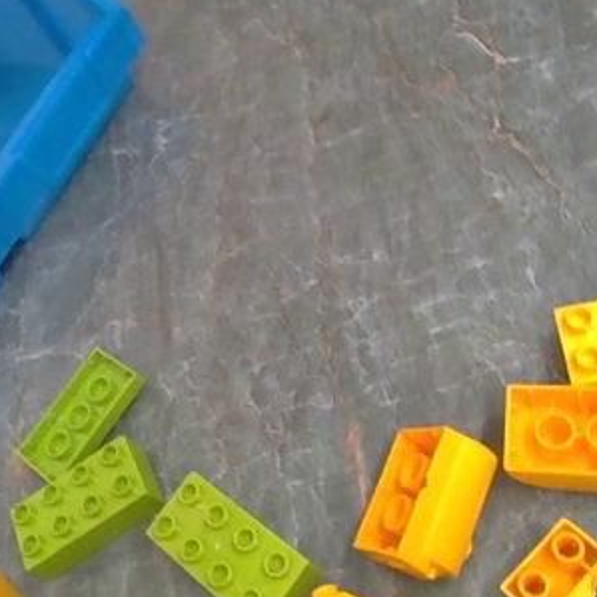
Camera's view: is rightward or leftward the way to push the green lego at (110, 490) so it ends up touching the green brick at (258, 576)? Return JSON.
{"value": "rightward"}
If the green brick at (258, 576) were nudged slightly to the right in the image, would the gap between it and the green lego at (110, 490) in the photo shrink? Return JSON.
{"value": "no"}
